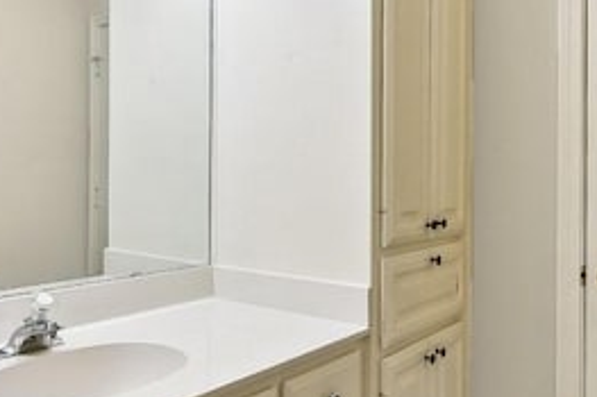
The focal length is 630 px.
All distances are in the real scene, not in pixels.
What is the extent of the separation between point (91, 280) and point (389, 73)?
91 centimetres

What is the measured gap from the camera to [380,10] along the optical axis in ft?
5.06

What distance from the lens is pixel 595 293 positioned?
1.83 metres

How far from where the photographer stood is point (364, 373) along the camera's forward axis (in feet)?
5.11

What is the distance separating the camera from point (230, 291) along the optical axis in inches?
71.1

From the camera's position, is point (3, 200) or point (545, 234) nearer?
point (3, 200)

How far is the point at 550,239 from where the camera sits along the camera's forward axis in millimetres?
1901

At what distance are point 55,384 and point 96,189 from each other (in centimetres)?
53

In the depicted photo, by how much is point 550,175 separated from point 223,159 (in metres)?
0.96

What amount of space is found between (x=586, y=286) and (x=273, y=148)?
97cm

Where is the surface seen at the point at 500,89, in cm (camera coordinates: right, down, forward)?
(61, -34, 197)

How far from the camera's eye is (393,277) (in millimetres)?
1628

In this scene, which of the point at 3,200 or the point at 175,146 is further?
the point at 175,146

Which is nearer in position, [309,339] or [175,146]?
[309,339]

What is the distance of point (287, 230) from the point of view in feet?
5.57

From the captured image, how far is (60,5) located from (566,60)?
139 cm

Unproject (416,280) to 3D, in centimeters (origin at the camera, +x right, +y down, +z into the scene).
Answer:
(31, 22, 174)

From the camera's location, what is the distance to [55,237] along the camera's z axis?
1.52 meters

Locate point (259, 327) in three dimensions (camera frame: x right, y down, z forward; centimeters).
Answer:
(-10, 31, 153)

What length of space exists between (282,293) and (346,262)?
218 mm

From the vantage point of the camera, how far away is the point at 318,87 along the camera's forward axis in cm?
162
